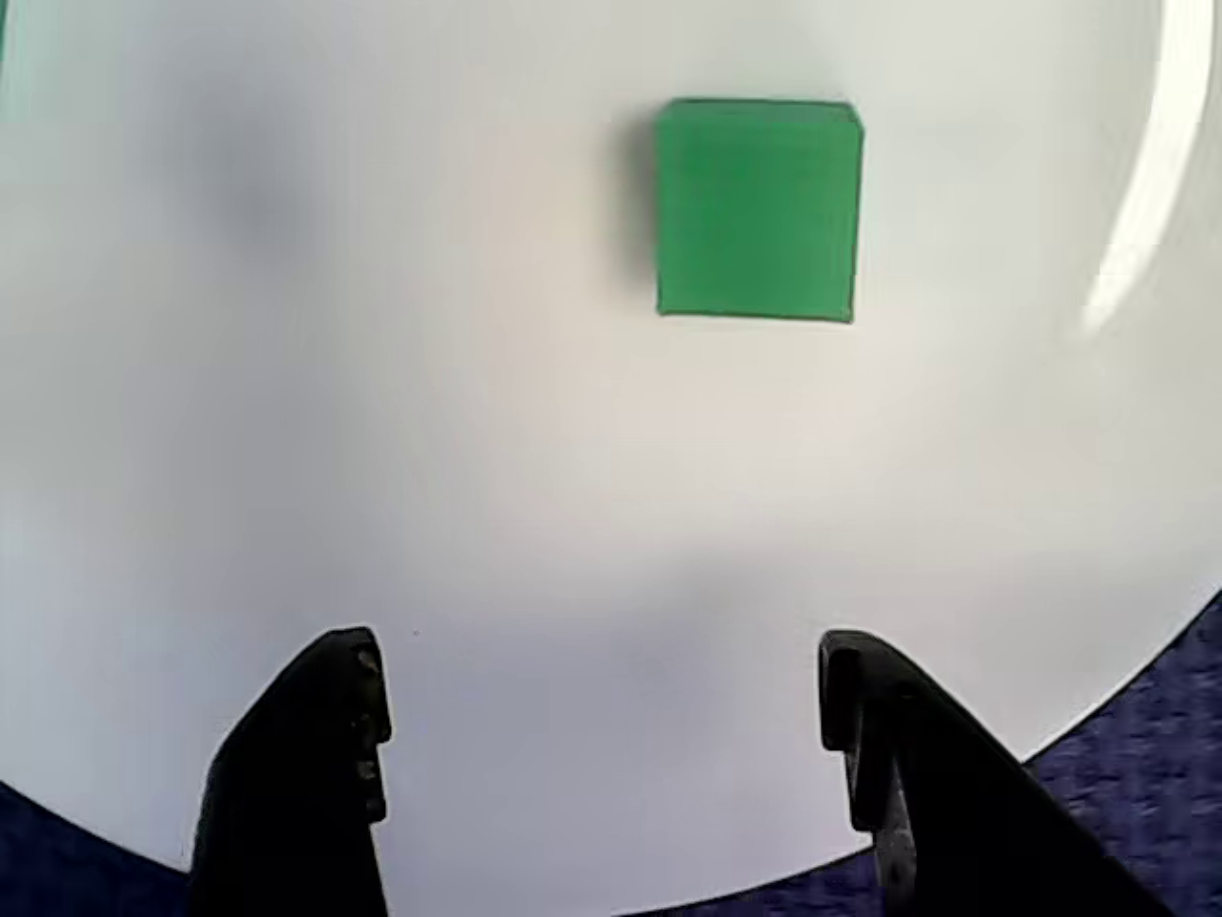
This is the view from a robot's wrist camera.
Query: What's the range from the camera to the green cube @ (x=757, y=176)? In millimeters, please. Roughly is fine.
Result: 110mm.
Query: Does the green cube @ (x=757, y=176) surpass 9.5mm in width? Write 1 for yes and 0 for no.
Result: 1
